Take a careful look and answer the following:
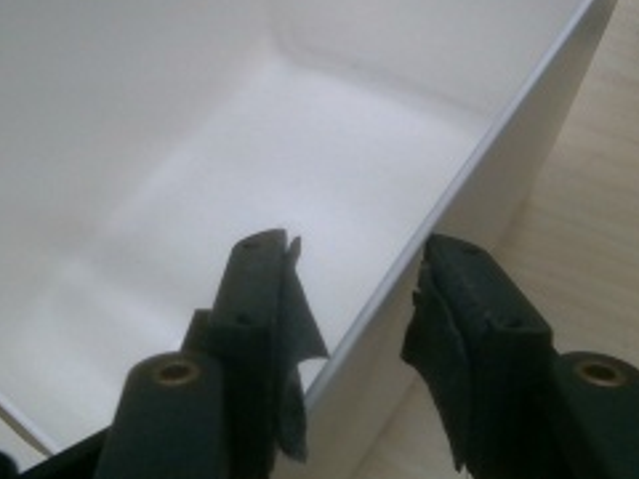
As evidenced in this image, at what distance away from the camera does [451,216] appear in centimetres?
11.8

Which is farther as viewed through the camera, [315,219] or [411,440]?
[315,219]

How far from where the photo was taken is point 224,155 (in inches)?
11.55

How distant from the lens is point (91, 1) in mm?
233

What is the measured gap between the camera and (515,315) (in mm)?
75

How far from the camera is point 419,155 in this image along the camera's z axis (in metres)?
0.291

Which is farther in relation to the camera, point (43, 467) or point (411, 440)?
point (411, 440)

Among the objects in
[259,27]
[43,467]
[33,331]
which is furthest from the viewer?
[259,27]

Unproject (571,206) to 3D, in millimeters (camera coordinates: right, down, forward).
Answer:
(119, -16, 277)

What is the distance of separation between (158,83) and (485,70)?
15.8cm

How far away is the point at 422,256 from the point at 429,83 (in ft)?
0.728

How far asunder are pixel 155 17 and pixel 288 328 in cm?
22.3

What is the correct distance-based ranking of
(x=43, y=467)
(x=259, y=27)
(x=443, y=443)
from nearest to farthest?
(x=43, y=467) → (x=443, y=443) → (x=259, y=27)

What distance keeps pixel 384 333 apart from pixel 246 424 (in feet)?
0.134

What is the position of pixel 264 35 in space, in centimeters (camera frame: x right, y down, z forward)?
(-3.0, -11.2, 31.8)

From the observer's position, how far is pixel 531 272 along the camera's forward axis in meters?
0.260

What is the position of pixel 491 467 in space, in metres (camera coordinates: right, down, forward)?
(0.022, 0.029, 0.074)

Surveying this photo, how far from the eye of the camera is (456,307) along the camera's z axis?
0.271 feet

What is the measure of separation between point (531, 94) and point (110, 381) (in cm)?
19.0

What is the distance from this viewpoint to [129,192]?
0.279 meters

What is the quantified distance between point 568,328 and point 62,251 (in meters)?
0.224

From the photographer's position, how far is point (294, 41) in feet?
1.050

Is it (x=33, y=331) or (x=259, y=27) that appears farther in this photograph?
(x=259, y=27)
